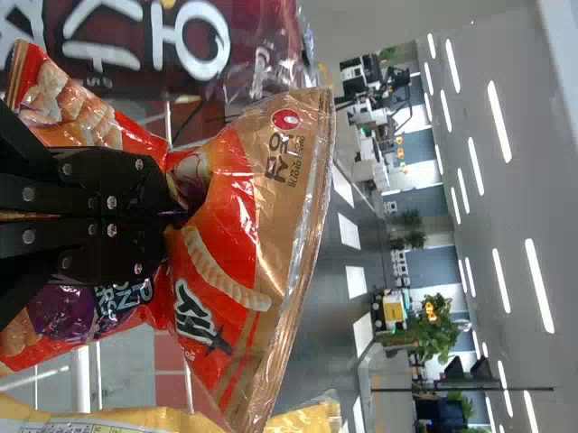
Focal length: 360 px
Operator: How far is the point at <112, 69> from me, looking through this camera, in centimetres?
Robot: 22.1 cm
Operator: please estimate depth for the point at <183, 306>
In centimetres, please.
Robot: 14.0 cm
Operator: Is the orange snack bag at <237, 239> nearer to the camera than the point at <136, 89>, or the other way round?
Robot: the orange snack bag at <237, 239>
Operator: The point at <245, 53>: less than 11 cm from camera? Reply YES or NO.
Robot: NO
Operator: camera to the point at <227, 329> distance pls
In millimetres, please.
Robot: 136 mm
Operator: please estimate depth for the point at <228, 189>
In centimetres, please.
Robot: 13.9 cm
